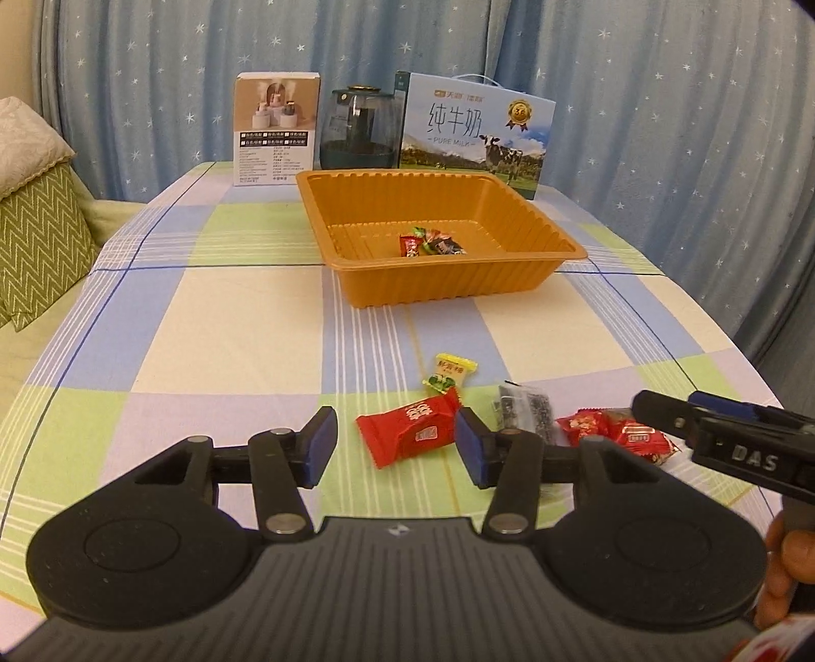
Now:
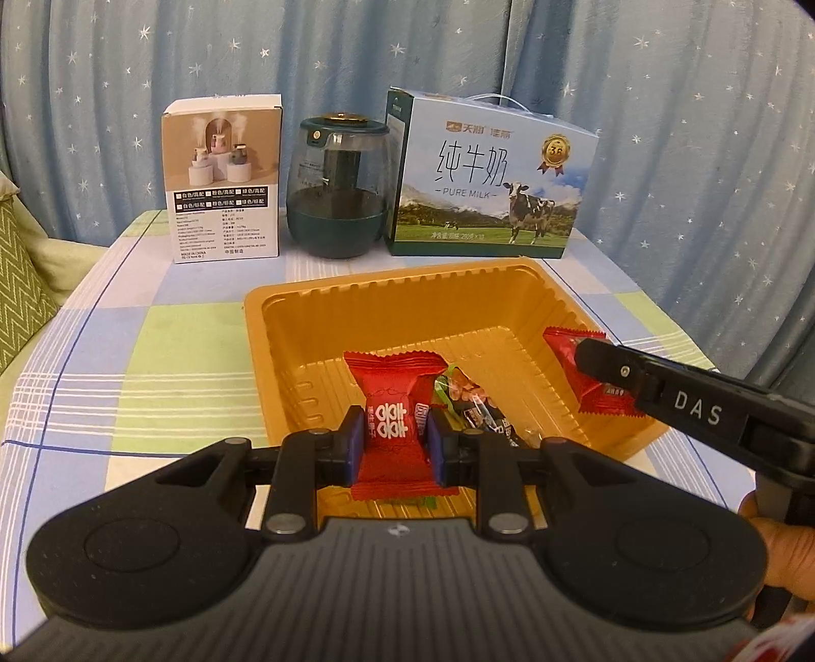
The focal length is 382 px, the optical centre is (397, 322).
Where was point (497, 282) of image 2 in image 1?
[465, 185]
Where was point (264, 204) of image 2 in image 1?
[304, 144]
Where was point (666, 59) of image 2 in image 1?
[626, 46]
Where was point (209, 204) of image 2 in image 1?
[265, 142]
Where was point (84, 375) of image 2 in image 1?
[166, 235]
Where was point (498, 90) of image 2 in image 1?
[480, 73]
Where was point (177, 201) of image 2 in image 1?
[241, 139]
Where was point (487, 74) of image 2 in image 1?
[473, 62]
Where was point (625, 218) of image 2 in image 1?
[599, 181]
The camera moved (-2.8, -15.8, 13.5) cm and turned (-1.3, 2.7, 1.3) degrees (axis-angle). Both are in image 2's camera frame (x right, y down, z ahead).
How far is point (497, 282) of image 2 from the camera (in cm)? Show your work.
In image 1: (465, 185)
Lens distortion: too large to triangulate
Depth ≈ 34.6 cm
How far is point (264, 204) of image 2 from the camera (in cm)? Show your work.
In image 1: (304, 144)
Lens distortion: too large to triangulate
Depth ≈ 39.5 cm
